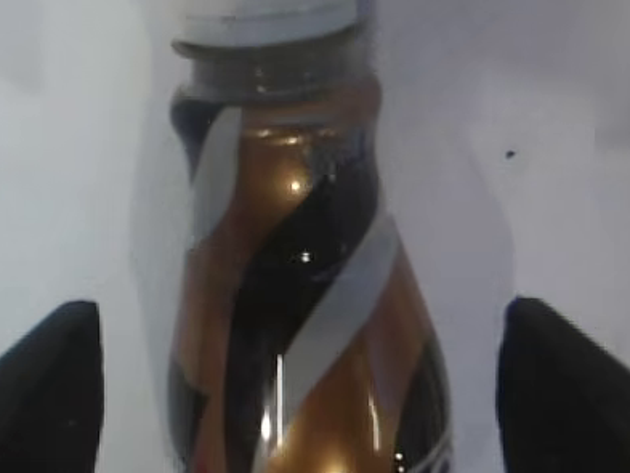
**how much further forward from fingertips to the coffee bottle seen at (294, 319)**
0.4in

